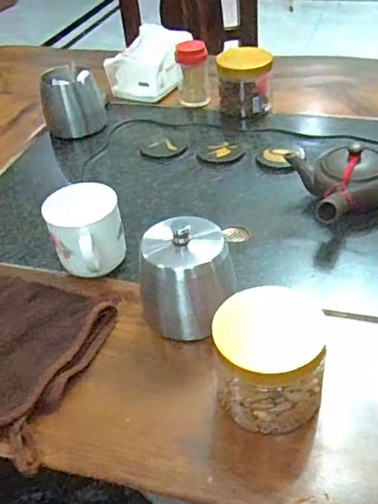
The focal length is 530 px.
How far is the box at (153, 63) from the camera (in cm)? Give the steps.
Edges: (103, 67), (179, 68)
Physical size: about 12.6 cm
Size in the image = sqrt((179 - 103)^2 + (68 - 67)^2) = 76 px
Depth = focal length * physical size / size in the image = 530 * 12.6 / 76 = 87.9 cm
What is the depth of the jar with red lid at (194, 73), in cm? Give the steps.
Edges: (190, 40), (194, 107)
Physical size: about 10.8 cm
Size in the image = sqrt((194 - 190)^2 + (107 - 40)^2) = 67 px
Depth = focal length * physical size / size in the image = 530 * 10.8 / 67 = 85.4 cm
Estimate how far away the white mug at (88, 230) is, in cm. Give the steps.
Edges: (85, 181), (85, 278)
Physical size: about 9.9 cm
Size in the image = 278 - 181 = 97 px
Depth = focal length * physical size / size in the image = 530 * 9.9 / 97 = 54.1 cm
